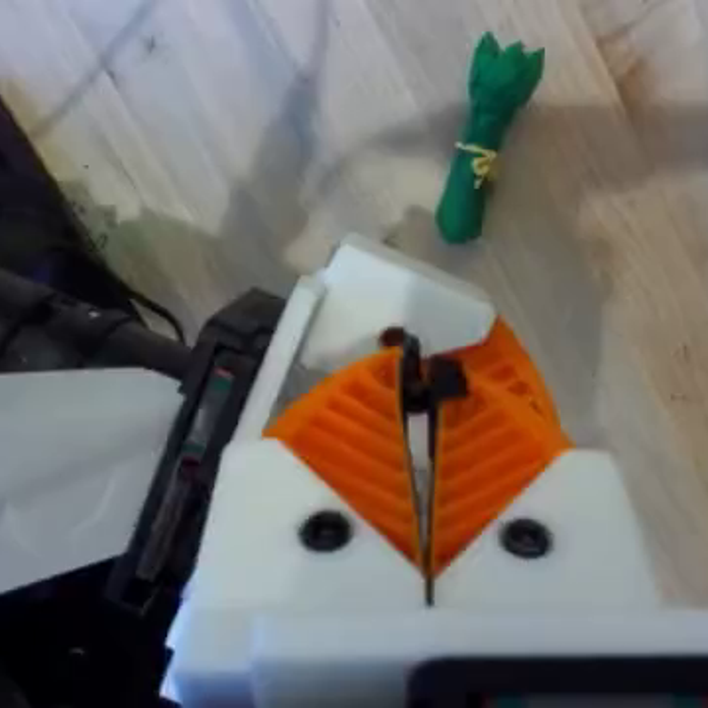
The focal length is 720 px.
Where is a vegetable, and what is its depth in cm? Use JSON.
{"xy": [480, 118], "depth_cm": 35.0}
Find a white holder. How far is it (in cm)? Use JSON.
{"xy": [366, 286], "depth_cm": 21.5}
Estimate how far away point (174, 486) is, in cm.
21.8
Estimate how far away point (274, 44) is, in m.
0.370
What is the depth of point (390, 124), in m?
0.375
